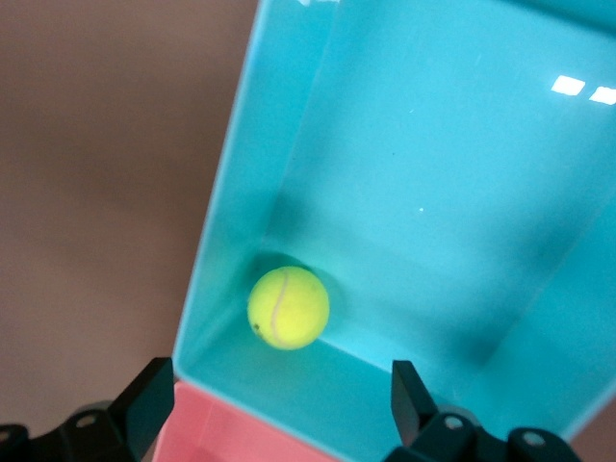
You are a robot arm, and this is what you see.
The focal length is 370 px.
Prompt: For the part of the blue bin near (420,153) to be deleted by the crop, which half of the frame should be trimmed off, right or left?
A. right B. left
Response: A

Prompt: With sorted(objs, key=lambda o: -o.x), would the blue bin near (420,153) appear before or after a detection at the image's centre column?
A. before B. after
Response: A

